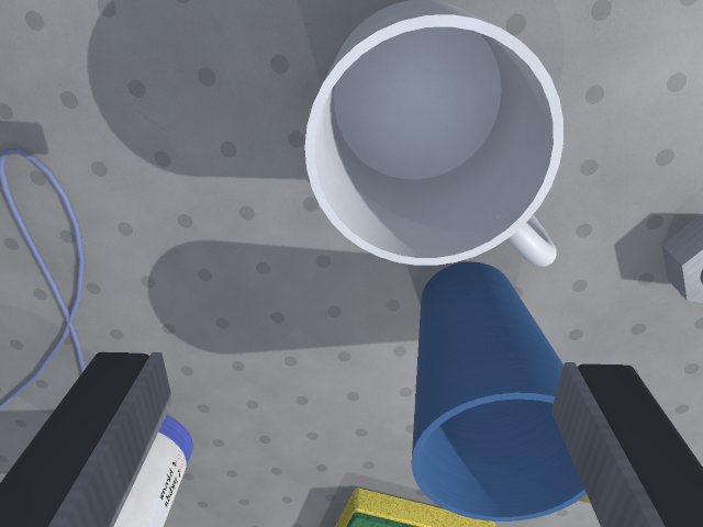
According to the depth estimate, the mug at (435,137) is 22.9 centimetres from the camera.
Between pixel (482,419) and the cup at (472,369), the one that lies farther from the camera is pixel (482,419).
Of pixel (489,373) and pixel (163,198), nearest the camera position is pixel (489,373).
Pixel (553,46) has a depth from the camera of 21.1 centimetres.
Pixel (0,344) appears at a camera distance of 31.3 centimetres.
